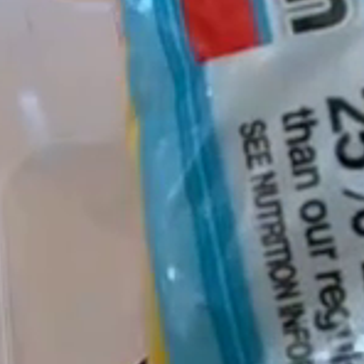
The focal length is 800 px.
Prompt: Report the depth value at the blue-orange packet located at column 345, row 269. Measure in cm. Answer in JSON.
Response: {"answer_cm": 6.1}

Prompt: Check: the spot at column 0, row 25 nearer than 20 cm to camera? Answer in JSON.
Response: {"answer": false}

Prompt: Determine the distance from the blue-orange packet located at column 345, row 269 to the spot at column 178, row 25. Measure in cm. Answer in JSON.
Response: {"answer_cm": 2.5}

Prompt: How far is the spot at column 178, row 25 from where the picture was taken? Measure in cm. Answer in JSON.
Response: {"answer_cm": 6.8}

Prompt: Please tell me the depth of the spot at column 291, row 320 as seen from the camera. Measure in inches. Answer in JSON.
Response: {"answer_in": 2.4}

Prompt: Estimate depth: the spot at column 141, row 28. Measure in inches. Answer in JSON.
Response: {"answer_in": 2.7}

